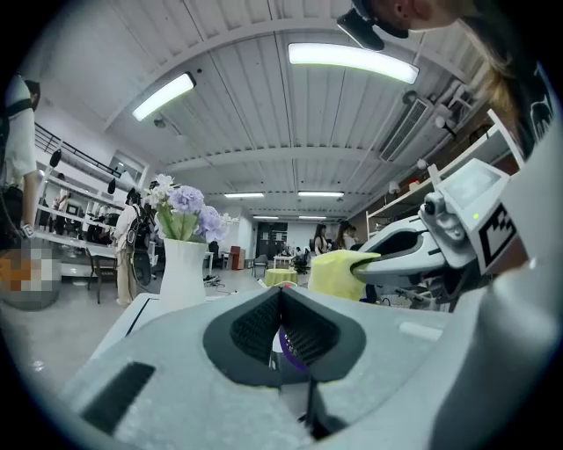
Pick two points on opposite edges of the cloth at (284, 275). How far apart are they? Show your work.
Real size ≈ 51.5 cm
Edges: (264, 277), (296, 275)
Apparent size = √((296 - 264)² + (277 - 275)²) = 32 px
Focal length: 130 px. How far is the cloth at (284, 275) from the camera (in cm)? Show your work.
Depth = focal length · real size / apparent size = 130 · 51.5 / 32 = 209.2 cm
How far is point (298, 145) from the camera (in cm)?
228.8
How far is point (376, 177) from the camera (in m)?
2.925
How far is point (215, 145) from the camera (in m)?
2.283
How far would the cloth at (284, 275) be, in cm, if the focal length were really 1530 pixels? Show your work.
Depth = focal length · real size / apparent size = 1530 · 51.5 / 32 = 2462.3 cm
